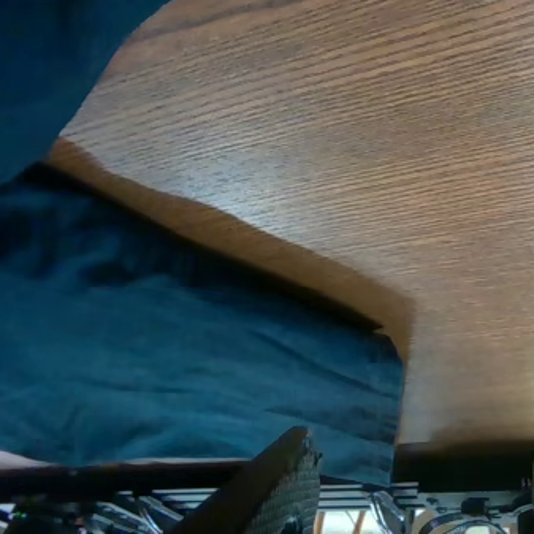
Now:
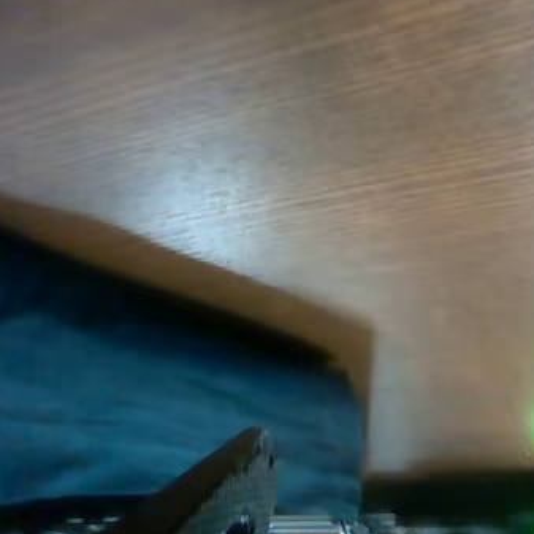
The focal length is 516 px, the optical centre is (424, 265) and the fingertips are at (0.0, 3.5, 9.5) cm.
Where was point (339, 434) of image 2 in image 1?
[379, 400]
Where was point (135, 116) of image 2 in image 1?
[250, 119]
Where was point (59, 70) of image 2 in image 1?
[202, 85]
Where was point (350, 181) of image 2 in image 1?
[403, 170]
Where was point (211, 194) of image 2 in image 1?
[295, 179]
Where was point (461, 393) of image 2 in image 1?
[482, 361]
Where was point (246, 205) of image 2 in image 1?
[321, 188]
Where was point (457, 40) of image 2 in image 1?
[487, 66]
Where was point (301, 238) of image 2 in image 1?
[360, 216]
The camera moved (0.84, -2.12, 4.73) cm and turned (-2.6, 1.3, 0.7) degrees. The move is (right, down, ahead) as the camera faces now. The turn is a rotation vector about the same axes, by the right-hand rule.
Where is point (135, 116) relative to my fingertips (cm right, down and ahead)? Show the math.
In image 1: (250, 119)
Lens distortion: small
Corrected for the turn = (250, 119) rotated by (2.6, -1.3, -0.7) degrees = (232, 94)
Disparity in x = 232 − 135 = 97 px
Pixels from centre = 232 − 424 = -192 px
Depth = (focal length × move right − pixels from centre × move ahead) ÷ disparity = (516 × 0.84 − (-192) × 4.73) ÷ 97 = (433.44 − (-908.16)) ÷ 97 = 1341.6 ÷ 97 = 13.8 cm
Right of the camera = (x − centre x) × depth ÷ focal length = (135 − 424) × 13.8 ÷ 516 = -7.7 cm
Down from the camera = (y − centre y) × depth ÷ focal length = (116 − 265) × 13.8 ÷ 516 = -4.0 cm
Offset = (right, down, depth) − fingertips = (-7.7, -4.0, 13.8) − (0.0, 3.5, 9.5) = (-7.7, -7.5, 4.3) cm
Between the fingers? no
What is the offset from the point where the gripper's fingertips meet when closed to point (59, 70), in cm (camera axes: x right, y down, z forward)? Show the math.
In image 1: (202, 85)
Lens distortion: small
Corrected for the turn = (202, 85) rotated by (2.6, -1.3, -0.7) degrees = (182, 59)
Disparity in x = 182 − 59 = 123 px
Pixels from centre = 182 − 424 = -242 px
Depth = (focal length × move right − pixels from centre × move ahead) ÷ disparity = (516 × 0.84 − (-242) × 4.73) ÷ 123 = (433.44 − (-1144.66)) ÷ 123 = 1578.1 ÷ 123 = 12.8 cm
Right of the camera ≈ -9.2 cm
Down from the camera ≈ -4.9 cm
Offset = (right, down, depth) − fingertips = (-9.2, -4.9, 12.8) − (0.0, 3.5, 9.5) = (-9.2, -8.4, 3.3) cm
Between the fingers? no
